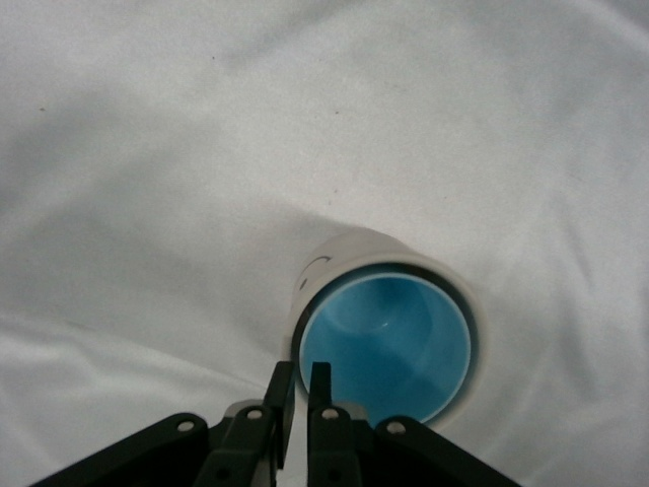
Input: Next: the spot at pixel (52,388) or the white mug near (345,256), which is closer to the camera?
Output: the white mug near (345,256)
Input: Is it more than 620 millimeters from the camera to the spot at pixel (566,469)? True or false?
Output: false
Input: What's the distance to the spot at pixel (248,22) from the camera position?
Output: about 22.1 centimeters
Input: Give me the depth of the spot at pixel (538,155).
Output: about 24.6 centimeters
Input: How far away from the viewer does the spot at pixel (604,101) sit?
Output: about 24.3 centimeters
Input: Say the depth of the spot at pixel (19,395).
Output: about 25.3 centimeters
